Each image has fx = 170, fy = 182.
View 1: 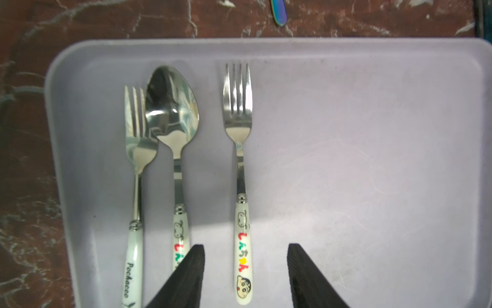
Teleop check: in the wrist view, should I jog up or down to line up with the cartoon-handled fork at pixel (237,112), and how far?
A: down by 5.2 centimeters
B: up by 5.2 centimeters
B
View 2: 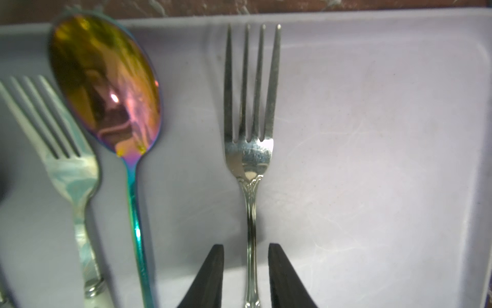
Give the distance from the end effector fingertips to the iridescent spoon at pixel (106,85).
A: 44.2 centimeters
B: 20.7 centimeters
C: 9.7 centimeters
C
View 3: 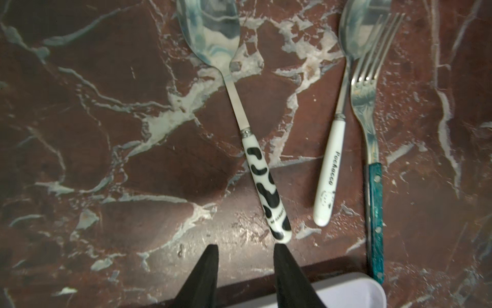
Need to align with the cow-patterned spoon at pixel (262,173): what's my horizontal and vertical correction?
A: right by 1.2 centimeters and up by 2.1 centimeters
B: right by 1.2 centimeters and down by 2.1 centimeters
A
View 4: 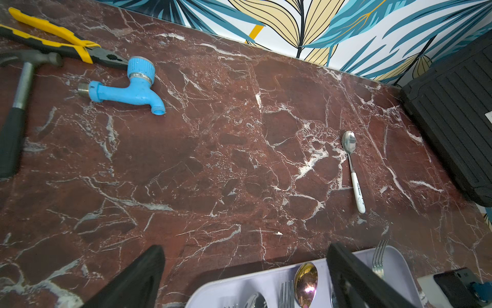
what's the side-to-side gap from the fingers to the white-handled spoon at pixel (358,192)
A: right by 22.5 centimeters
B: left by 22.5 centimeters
A
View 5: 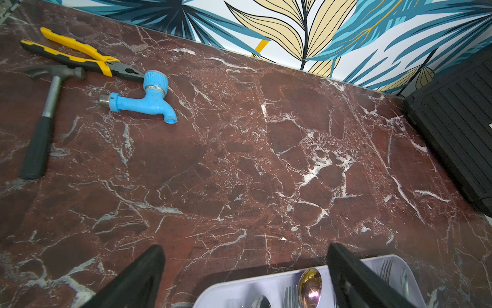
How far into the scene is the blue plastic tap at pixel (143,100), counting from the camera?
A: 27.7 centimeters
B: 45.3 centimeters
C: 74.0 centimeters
A
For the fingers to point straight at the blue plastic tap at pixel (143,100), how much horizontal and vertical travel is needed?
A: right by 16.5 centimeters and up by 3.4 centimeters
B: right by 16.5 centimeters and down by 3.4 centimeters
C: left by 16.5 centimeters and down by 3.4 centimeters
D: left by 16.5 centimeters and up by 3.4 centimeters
D
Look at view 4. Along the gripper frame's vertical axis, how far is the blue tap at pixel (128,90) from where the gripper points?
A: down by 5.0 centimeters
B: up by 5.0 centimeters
B
